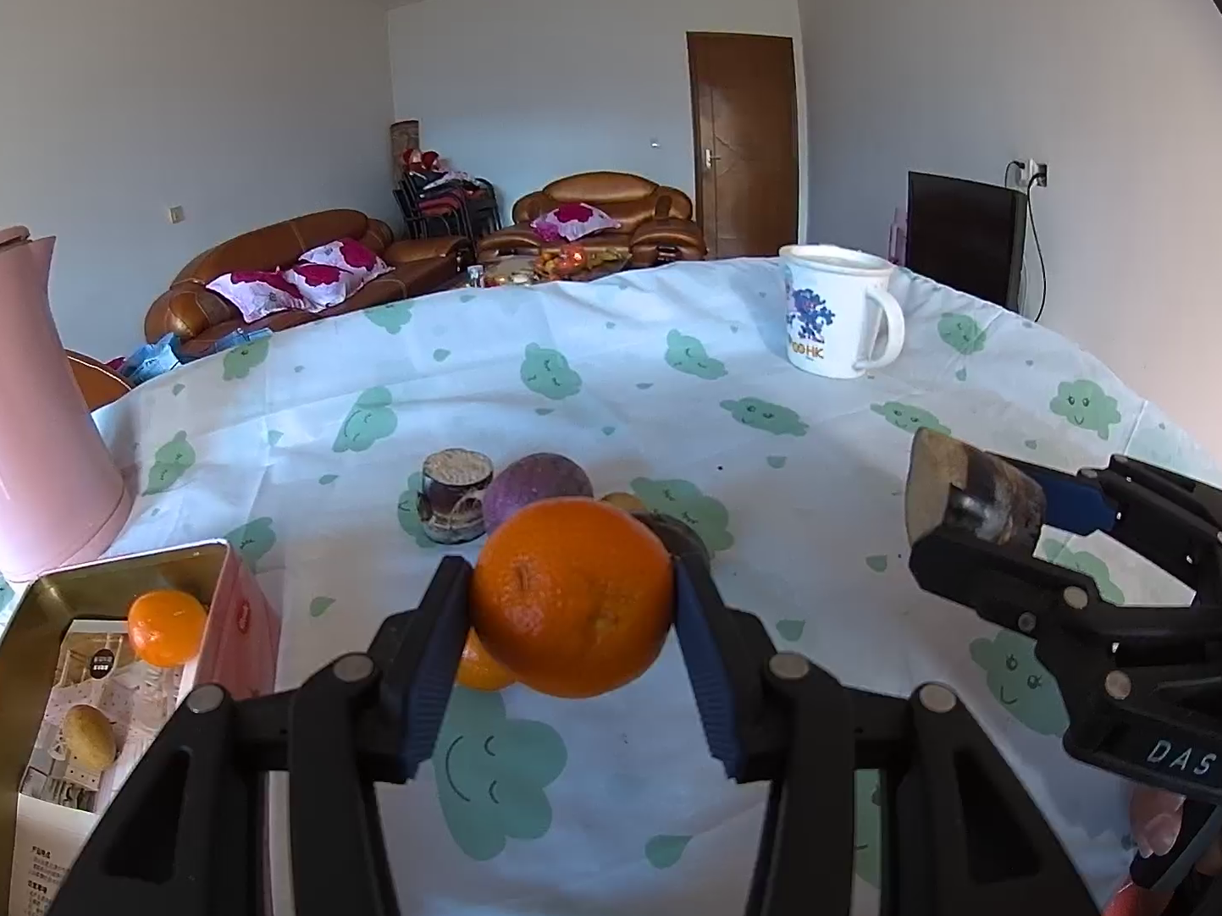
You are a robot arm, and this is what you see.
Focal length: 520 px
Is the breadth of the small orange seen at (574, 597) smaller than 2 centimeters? No.
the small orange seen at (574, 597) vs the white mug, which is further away The white mug.
